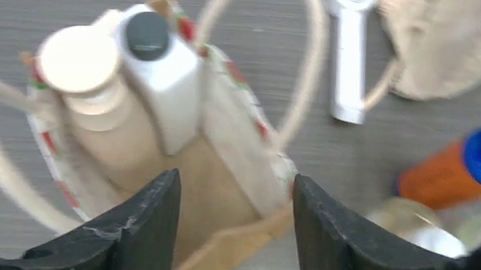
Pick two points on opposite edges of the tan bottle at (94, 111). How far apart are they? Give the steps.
Real size: about 5.2 cm
Opposite edges: (70, 123), (134, 93)
Size in pixels = sqrt((134 - 70)^2 + (123 - 93)^2) = 71 px
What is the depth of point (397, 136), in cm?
47.7
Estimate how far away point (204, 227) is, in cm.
41.5
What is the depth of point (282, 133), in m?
0.286
